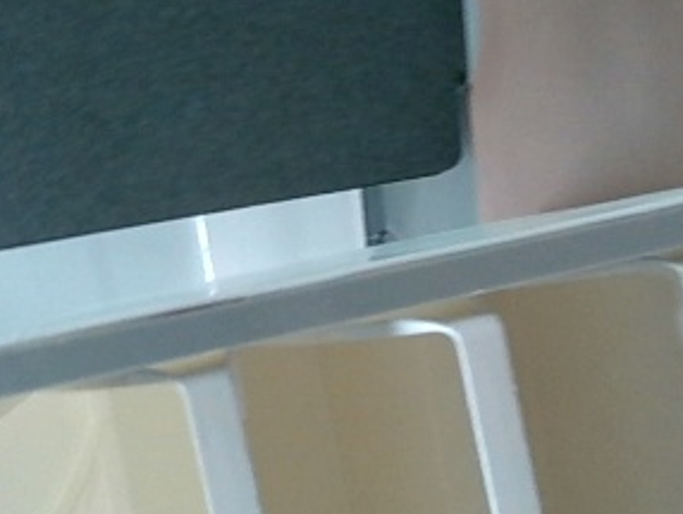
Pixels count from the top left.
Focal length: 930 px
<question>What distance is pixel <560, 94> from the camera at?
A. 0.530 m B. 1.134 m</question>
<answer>A</answer>
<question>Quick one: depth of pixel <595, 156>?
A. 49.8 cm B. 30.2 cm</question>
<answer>A</answer>
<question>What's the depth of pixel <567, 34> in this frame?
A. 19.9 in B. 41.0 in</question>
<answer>A</answer>
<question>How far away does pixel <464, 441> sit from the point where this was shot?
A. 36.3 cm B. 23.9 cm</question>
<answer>B</answer>
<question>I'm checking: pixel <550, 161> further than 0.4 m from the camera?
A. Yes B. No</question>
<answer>A</answer>
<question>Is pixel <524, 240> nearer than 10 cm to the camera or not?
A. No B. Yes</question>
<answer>A</answer>
